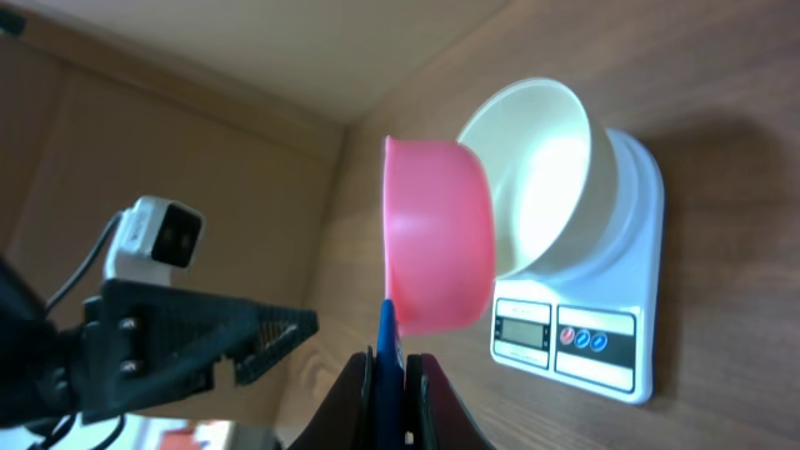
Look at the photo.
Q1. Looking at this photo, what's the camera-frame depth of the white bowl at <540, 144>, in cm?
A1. Approximately 37.1 cm.

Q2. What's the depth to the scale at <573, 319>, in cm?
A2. Approximately 32.8 cm.

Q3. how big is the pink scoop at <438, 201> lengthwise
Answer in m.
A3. Approximately 0.058 m.

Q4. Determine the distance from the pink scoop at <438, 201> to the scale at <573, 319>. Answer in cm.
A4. Approximately 26.4 cm.

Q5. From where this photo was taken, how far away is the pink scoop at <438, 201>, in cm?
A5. Approximately 11.4 cm.

